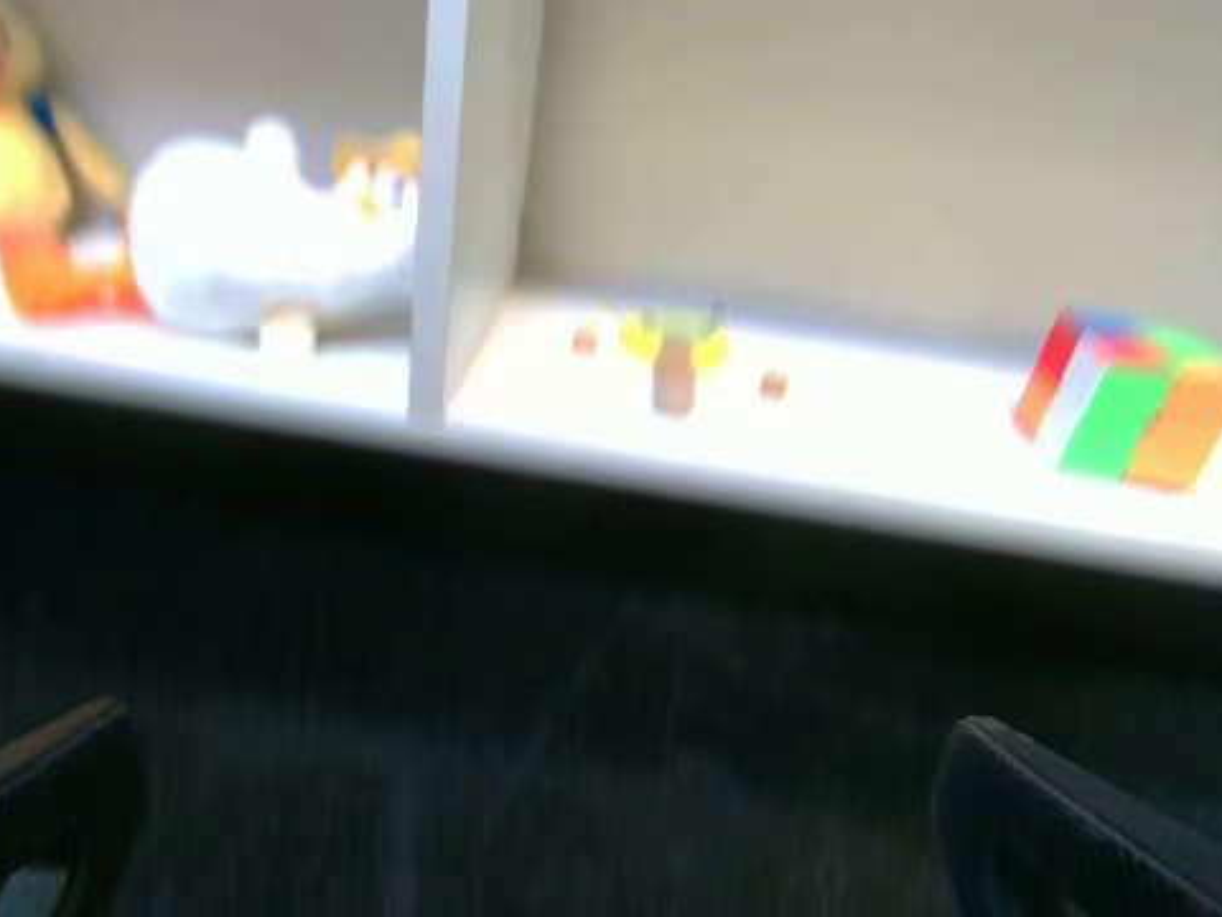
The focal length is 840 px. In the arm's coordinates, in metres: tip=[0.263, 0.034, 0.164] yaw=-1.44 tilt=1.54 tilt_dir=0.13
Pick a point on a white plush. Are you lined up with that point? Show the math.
White plush: pixel (278, 230)
Going straight down, the gripper lands: below the image
Gap right in the image ≈ -0.101 m
Gap up in the image ≈ 0.237 m
Image right, in the arm's axes = (cos(yaw), sin(yaw)) = (cos(-1.44), sin(-1.44)) = (0.130, -0.991)
Image up, in the arm's axes = (-sin(yaw), cos(yaw)) = (0.991, 0.130)
Move = gap right × image right + gap up × image up = -0.101 × (0.130, -0.991) + 0.237 × (0.991, 0.130) = (0.222, 0.131) m
Target = tip + move = (0.263, 0.034) + (0.222, 0.131) = (0.485, 0.165) m
Distance to move = √(0.222² + 0.131²) = 0.258 m
Lined up (within 0.02 m)? 0.258 ≥ 0.02, so no
